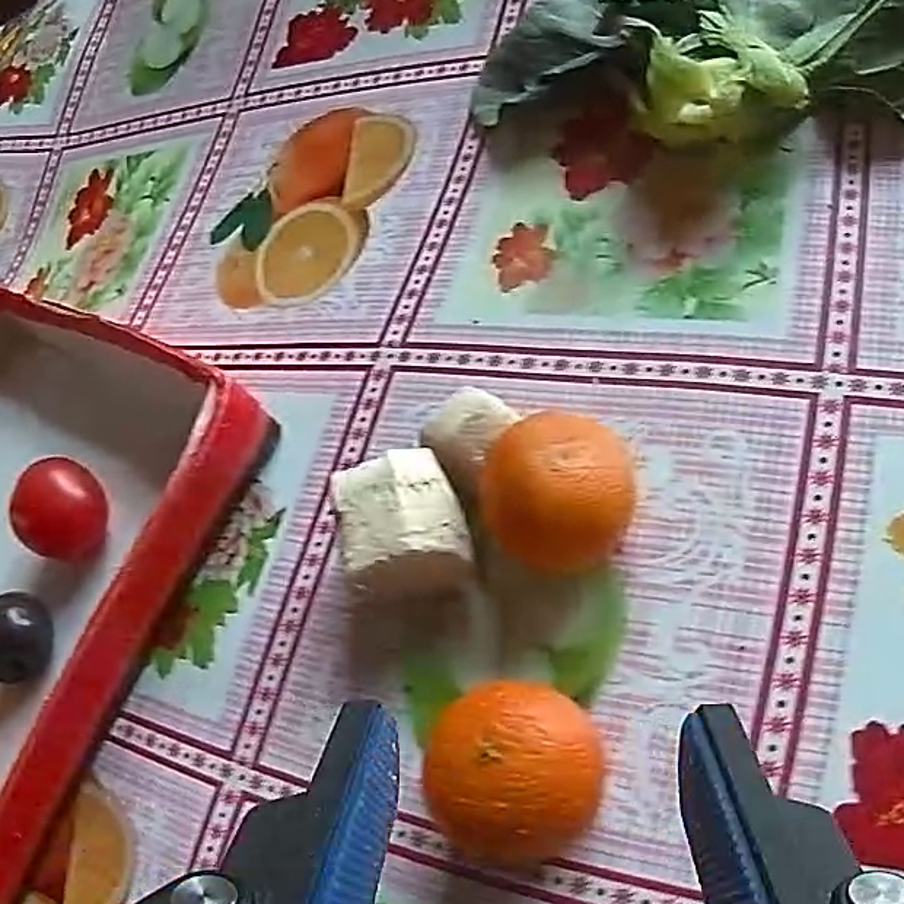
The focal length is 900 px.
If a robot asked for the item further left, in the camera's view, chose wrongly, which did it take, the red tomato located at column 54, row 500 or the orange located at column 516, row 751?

the orange

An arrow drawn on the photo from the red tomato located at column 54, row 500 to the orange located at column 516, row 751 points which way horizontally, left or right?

right

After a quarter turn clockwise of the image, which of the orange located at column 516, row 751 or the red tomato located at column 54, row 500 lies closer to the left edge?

the orange

